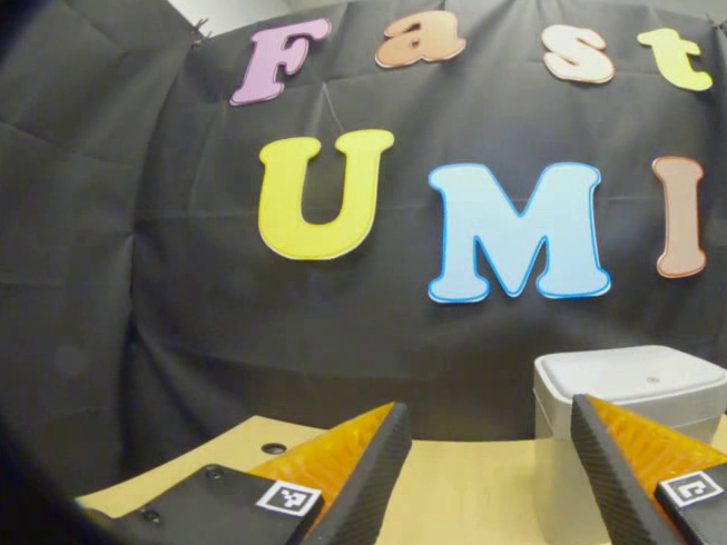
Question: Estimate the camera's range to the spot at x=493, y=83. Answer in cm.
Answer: 73.5

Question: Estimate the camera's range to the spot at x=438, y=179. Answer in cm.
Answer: 76.0

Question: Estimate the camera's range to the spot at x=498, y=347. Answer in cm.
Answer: 71.0

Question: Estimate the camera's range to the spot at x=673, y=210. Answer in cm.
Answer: 58.7

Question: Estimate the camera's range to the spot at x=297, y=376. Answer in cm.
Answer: 85.7

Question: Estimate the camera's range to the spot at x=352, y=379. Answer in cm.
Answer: 81.2

